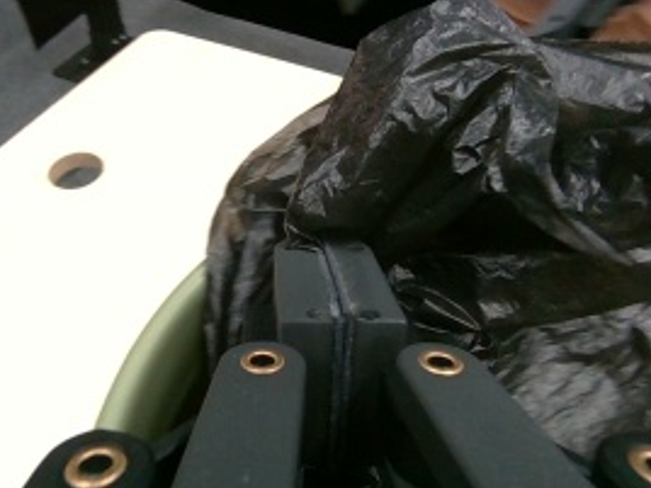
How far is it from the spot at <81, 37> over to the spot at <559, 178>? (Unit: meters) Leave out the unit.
2.069
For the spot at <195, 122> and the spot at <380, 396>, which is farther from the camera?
spot at <195, 122>
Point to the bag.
<487, 193>
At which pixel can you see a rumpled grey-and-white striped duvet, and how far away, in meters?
not found
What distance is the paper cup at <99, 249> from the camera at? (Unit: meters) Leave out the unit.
not in this picture
